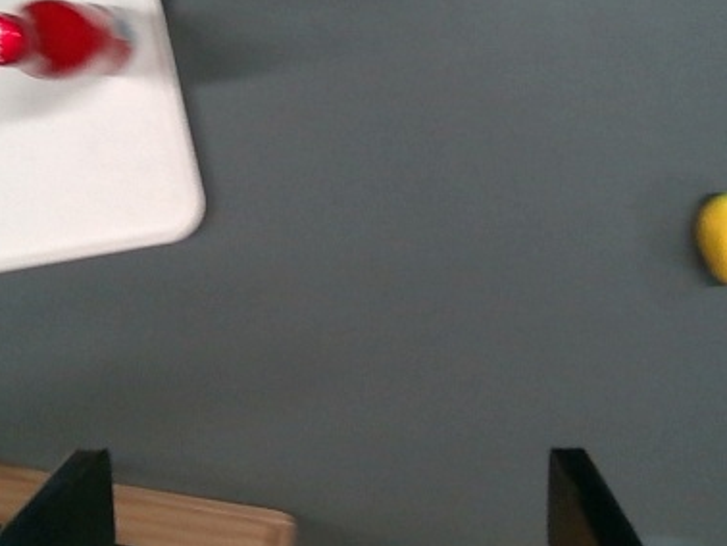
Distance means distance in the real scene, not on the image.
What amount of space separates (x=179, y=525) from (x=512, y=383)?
30.5 cm

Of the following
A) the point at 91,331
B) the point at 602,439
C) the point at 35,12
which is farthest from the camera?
the point at 602,439

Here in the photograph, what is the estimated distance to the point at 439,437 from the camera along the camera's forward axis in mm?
671

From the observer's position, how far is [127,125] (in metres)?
0.572

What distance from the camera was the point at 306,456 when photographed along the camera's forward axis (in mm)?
670

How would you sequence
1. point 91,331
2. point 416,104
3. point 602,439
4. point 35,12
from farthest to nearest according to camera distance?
point 602,439 > point 91,331 > point 416,104 > point 35,12

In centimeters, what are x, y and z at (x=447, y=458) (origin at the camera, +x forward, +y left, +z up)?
(67.7, -7.5, -16.4)

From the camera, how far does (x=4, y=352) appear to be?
626 millimetres

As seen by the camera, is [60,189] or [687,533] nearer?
[60,189]

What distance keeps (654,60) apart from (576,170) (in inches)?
4.20

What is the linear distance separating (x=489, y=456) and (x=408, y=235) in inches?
8.64

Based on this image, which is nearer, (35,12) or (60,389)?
(35,12)

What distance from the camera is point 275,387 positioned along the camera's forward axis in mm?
648

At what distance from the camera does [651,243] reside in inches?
24.60

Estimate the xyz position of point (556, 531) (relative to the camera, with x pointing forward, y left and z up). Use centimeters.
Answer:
(13.7, -3.5, -4.6)

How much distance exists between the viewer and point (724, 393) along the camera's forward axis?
2.205ft

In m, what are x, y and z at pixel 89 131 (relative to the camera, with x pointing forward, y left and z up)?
(0.572, 0.214, 0.111)

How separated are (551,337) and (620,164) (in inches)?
6.26

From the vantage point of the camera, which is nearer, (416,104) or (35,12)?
(35,12)

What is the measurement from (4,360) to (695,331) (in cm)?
59.2

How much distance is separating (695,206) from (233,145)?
386mm

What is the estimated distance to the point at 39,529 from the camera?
0.115m

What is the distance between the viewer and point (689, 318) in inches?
25.52
